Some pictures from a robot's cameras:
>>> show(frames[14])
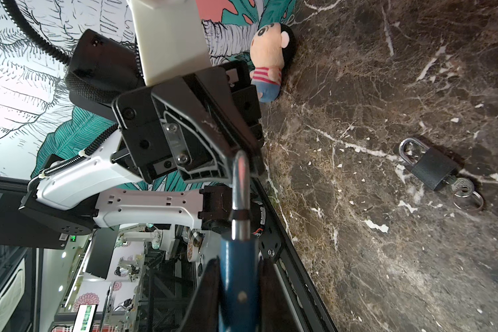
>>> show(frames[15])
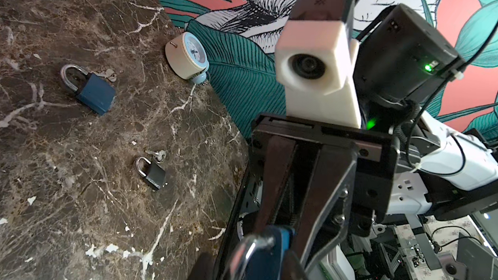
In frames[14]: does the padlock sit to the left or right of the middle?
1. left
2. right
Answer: 2
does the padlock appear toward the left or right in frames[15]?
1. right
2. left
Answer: 2
